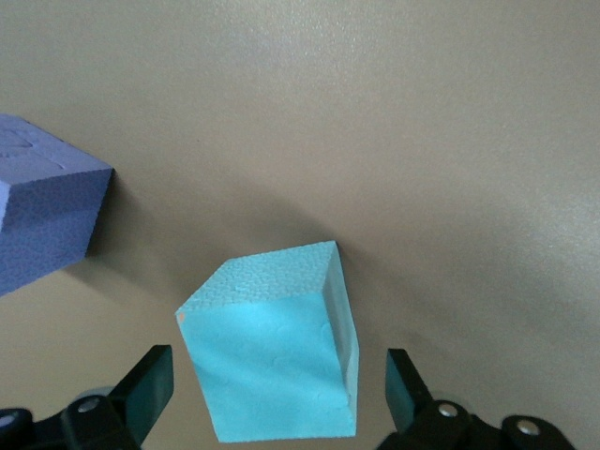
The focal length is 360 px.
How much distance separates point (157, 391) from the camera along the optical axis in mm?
135

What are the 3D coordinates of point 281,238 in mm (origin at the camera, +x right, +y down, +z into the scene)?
(-11, 5, 185)

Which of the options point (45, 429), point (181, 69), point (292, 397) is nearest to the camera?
point (45, 429)

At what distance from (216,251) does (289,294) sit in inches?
3.02

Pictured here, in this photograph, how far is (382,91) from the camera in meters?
0.16

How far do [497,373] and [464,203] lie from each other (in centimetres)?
9.2

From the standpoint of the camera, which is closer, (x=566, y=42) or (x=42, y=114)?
(x=566, y=42)

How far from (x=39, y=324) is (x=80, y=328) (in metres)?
0.03

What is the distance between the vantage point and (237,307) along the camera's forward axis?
133mm

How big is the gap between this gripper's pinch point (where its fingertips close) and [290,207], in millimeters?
75

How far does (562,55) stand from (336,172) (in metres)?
0.10

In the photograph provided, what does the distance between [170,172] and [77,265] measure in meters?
0.09

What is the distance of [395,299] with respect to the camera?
18.4cm

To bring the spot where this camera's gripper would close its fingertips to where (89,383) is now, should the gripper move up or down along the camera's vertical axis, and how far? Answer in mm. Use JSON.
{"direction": "down", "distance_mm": 39}

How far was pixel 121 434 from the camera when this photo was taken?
3.37 inches

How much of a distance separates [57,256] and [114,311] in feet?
0.16

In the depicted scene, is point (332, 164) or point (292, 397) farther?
point (332, 164)

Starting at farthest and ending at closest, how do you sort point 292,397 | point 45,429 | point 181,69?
point 181,69 > point 292,397 > point 45,429

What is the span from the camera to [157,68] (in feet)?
0.57

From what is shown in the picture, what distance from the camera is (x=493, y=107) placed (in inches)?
6.07

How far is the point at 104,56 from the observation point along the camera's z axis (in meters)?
0.17

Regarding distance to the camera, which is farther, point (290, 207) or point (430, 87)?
point (290, 207)

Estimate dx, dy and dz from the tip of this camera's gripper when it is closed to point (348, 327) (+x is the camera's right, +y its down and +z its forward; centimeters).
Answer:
(3.2, -1.6, 0.5)

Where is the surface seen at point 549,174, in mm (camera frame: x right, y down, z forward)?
(108, -24, 157)

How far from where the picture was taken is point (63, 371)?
9.27 inches

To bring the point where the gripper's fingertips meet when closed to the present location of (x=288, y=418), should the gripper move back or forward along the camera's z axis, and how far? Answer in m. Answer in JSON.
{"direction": "back", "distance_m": 0.022}

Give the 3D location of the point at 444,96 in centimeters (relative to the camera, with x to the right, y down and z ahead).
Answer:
(6.1, -5.7, 15.6)
